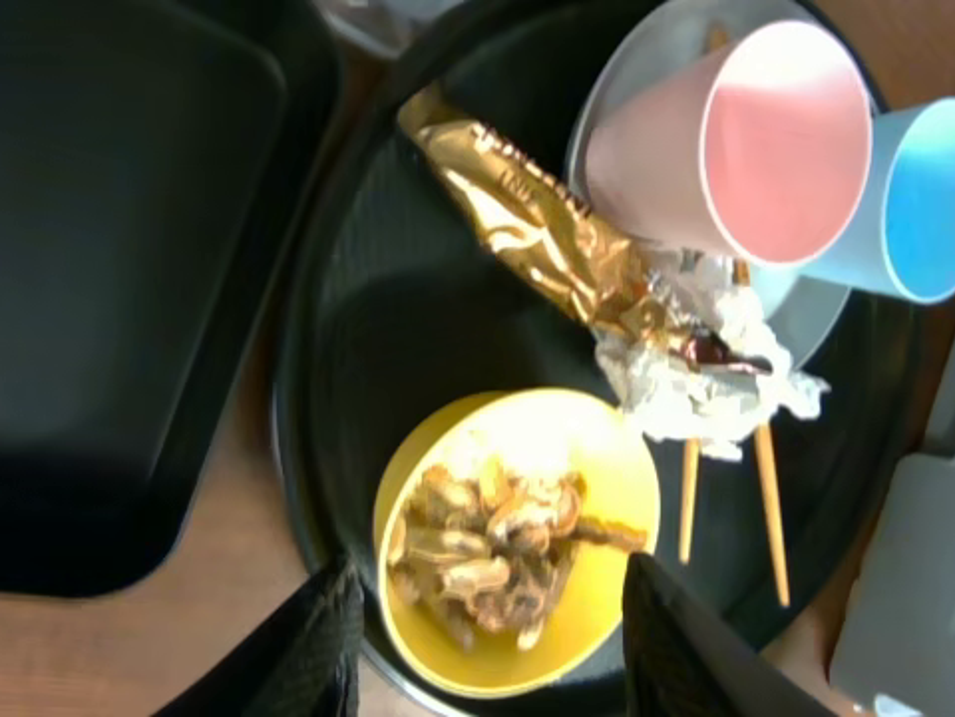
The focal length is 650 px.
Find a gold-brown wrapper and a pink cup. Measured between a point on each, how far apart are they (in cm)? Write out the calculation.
Gold-brown wrapper: pixel (564, 249), depth: about 24.2 cm
Pink cup: pixel (727, 158), depth: about 24.3 cm
Gap in the image plane: about 7.1 cm
Depth gap = 24.3 - 24.2 = 0.1 cm
Straight-line distance = sqrt(gap in the image plane^2 + depth gap^2) = sqrt(7.1^2 + 0.1^2) = 7.1 cm
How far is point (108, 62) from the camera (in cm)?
19.9
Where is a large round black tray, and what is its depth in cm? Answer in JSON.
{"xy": [418, 329], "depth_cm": 25.9}
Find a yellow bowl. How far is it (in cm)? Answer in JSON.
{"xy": [426, 648], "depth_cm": 24.5}
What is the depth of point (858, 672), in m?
0.419
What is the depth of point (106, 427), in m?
0.215
